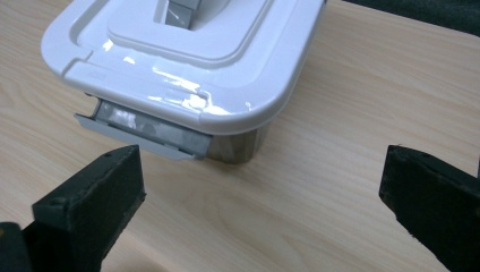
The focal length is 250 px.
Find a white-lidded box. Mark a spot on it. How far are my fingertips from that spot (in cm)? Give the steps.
Where the fingertips would meet: pixel (259, 150), depth: about 11.2 cm
White-lidded box: pixel (187, 62), depth: about 15.3 cm
Forward = object depth - fingertip depth = 15.3 - 11.2 = 4.1 cm
Right of the fingertips: about -4.1 cm
Down from the fingertips: about -5.2 cm
Distance = sqrt(forward^2 + right^2 + down^2) = sqrt(4.1^2 + (-4.1)^2 + (-5.2)^2) = 7.8 cm
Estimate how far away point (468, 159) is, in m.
0.247
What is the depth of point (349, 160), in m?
0.253
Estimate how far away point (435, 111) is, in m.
0.274
